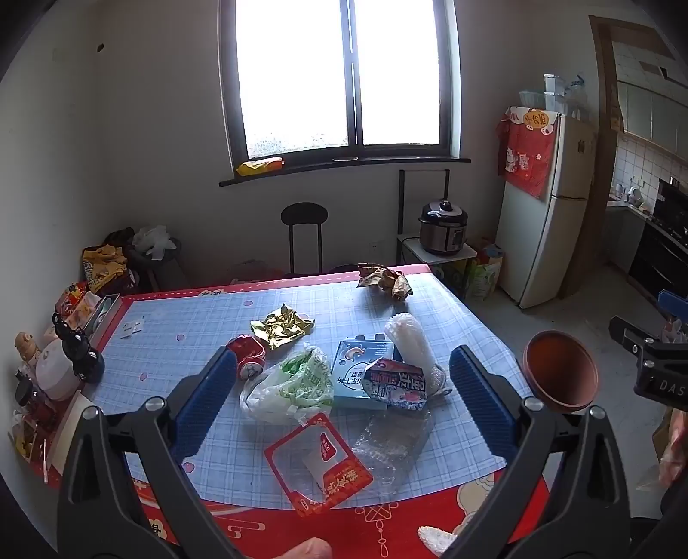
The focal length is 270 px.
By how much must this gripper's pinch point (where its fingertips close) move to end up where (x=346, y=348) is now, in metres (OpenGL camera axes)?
(0.004, -0.115, -0.397)

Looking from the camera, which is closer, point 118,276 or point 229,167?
point 118,276

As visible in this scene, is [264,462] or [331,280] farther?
[331,280]

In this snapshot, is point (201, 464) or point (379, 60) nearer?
point (201, 464)

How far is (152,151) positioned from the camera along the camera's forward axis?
1.07m

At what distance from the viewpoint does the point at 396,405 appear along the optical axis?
387mm

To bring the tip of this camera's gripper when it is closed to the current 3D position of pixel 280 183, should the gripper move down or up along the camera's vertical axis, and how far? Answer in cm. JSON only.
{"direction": "up", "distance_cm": 54.7}

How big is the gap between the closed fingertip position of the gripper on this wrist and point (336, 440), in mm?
293

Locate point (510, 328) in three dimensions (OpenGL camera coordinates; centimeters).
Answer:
(111.9, -35.7, -150.8)

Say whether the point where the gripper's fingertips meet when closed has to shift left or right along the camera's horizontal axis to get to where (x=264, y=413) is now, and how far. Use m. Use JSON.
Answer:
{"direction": "left", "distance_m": 0.137}

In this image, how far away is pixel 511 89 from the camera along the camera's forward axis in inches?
49.51

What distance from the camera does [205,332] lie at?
64.0 centimetres

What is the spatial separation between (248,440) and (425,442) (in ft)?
1.05

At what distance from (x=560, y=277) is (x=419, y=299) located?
1.70m

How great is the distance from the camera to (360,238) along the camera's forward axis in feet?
5.62

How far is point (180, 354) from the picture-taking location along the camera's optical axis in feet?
1.88

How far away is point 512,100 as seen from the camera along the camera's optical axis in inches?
51.47

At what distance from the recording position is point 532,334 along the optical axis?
4.717ft

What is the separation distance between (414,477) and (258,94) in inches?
67.72

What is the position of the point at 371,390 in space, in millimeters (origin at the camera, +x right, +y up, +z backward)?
(44, -187, -401)

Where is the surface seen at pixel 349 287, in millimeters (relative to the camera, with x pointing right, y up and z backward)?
(16, -34, -775)

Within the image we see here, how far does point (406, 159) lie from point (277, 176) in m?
0.77

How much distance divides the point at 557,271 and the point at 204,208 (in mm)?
2404

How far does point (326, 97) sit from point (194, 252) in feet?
4.02

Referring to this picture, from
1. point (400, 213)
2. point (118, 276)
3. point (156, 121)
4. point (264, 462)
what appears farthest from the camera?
point (400, 213)

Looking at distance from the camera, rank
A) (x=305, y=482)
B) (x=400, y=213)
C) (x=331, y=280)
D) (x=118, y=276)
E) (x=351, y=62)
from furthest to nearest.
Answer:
1. (x=400, y=213)
2. (x=351, y=62)
3. (x=118, y=276)
4. (x=331, y=280)
5. (x=305, y=482)

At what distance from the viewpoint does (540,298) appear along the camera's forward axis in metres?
1.60
